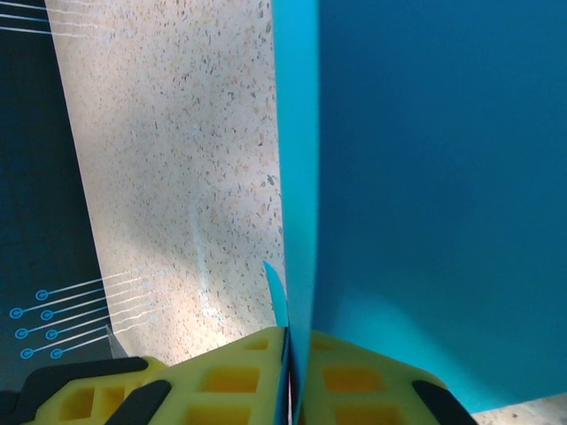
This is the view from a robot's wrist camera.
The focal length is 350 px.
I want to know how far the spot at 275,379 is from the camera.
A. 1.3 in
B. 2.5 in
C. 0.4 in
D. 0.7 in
B
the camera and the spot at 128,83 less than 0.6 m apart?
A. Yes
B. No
A
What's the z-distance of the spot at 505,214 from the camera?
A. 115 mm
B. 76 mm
B
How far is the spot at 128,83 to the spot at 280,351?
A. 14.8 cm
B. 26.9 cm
B
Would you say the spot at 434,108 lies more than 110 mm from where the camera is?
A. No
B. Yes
A
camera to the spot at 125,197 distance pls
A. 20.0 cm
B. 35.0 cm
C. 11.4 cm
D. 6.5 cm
B
